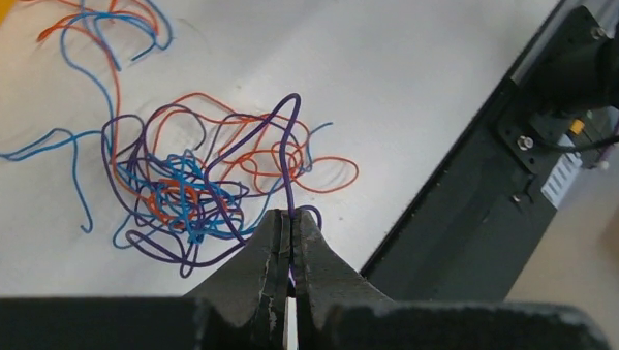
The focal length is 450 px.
Would you say the spot at <546, 96> sits under 110 centimeters away from the camera? yep
Would you say the spot at <472, 335> sits under 1 centimeter away from the camera? nope
Would you say the spot at <589, 272> sits under 75 centimeters away from the camera? yep
